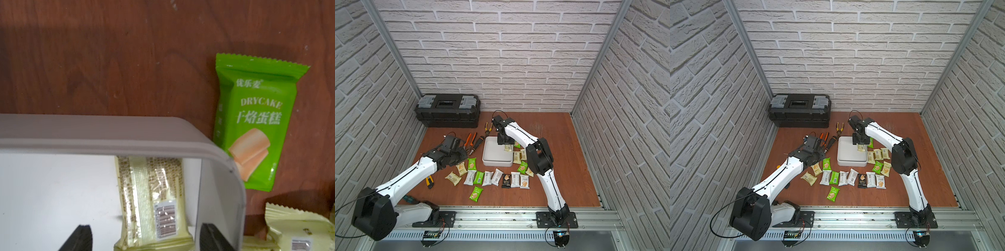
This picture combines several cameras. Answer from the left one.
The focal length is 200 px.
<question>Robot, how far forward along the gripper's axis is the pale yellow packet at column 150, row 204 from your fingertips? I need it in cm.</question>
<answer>3.1</answer>
